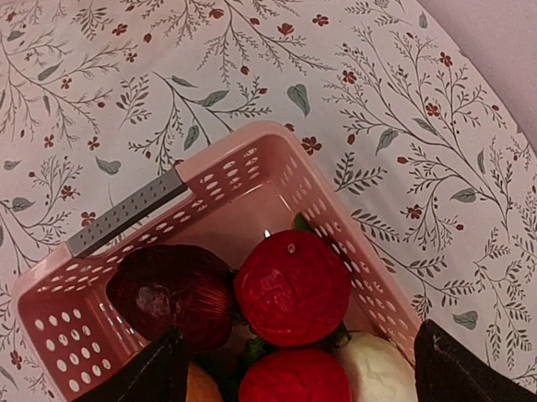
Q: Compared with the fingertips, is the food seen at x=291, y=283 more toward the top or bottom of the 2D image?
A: Top
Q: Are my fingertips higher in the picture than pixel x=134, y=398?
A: Yes
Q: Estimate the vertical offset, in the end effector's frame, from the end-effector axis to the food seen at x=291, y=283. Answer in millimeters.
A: Down: 34 millimeters
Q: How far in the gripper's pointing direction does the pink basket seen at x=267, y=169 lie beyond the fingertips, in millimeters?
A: 147 millimeters
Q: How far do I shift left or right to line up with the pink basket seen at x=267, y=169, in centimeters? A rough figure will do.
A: Left: 2 centimeters
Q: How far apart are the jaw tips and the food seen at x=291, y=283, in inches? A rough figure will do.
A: 3 inches
